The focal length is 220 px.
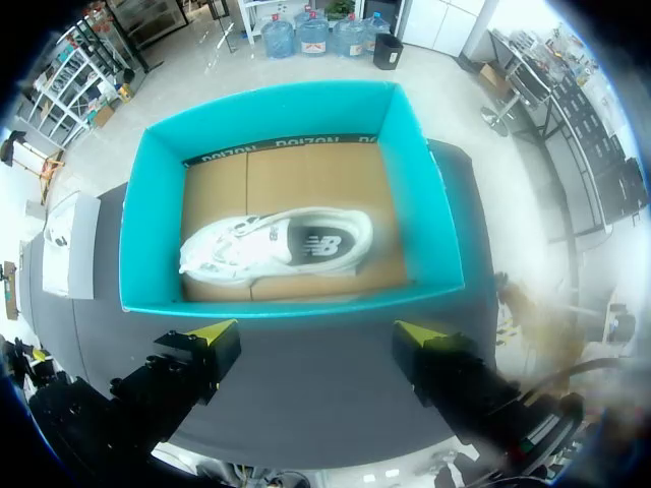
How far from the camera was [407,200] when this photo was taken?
297 millimetres

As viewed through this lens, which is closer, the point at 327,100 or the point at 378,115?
the point at 327,100

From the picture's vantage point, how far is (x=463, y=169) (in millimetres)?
367

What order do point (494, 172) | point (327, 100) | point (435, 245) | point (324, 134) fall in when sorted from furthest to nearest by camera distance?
point (494, 172), point (324, 134), point (327, 100), point (435, 245)

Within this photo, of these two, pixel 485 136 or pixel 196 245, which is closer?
pixel 196 245

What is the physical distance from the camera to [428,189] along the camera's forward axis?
0.758 ft

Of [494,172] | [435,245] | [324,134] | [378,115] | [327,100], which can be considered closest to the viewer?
[435,245]

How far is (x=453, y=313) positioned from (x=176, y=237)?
52.2cm

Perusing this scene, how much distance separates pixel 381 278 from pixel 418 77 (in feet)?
6.658

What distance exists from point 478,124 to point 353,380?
81.47 inches

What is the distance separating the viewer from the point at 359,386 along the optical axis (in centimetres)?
30.8

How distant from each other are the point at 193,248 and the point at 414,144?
0.335 meters

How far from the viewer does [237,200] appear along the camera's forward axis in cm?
35.2

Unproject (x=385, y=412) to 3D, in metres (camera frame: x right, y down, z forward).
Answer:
(0.122, 0.307, 0.297)

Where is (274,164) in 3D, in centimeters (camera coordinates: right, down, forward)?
(-8.1, -14.9, 36.3)

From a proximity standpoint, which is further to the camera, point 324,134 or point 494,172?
point 494,172

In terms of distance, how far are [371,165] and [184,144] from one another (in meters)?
0.343

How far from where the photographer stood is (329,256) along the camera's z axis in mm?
288

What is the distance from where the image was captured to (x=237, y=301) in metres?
0.325

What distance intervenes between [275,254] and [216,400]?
33.5 centimetres

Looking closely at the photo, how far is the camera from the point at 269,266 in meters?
0.241

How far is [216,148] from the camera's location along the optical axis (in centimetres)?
33.8

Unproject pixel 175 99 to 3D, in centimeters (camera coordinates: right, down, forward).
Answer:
(-124.8, -128.4, 121.6)
